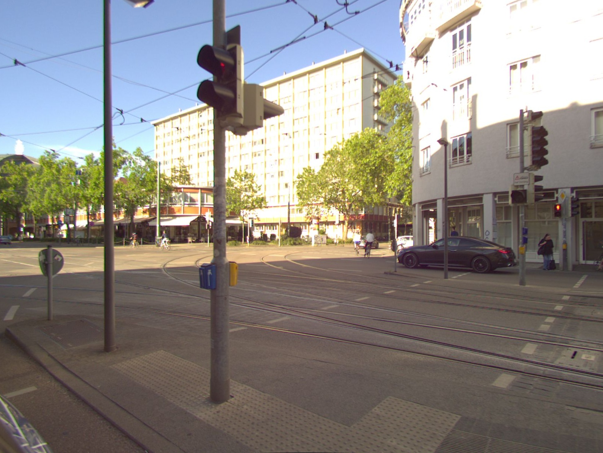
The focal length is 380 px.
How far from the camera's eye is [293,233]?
70052 mm

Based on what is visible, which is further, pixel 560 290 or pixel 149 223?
pixel 149 223

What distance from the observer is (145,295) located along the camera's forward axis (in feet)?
38.8

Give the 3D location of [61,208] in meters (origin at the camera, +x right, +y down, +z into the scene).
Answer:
(-41.57, -3.08, 65.85)

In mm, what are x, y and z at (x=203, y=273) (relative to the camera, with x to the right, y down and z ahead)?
(-4926, 2294, 19035)

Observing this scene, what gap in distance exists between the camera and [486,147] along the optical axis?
18138 mm

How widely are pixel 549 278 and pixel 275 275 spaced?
35.5 feet

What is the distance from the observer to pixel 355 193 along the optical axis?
5435cm

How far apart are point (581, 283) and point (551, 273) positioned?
3599 mm

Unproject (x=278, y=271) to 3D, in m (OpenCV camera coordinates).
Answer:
(-1.16, 2.21, 19.10)

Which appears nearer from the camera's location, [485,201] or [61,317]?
[61,317]

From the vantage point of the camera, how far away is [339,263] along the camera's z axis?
24467mm

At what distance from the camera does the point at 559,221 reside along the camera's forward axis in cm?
1857

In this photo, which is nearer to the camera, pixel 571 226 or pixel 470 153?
pixel 571 226

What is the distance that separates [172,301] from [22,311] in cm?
356

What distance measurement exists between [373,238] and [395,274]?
7.75 m

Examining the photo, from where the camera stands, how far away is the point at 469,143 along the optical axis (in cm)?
1886

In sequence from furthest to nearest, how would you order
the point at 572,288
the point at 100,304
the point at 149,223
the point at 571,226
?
1. the point at 149,223
2. the point at 571,226
3. the point at 572,288
4. the point at 100,304

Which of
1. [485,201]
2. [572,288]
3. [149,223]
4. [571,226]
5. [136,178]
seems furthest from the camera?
[149,223]

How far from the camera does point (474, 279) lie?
14.1 meters

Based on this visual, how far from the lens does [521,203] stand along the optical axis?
19710 mm

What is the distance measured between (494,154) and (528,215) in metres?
4.40

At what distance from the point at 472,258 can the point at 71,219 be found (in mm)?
71922
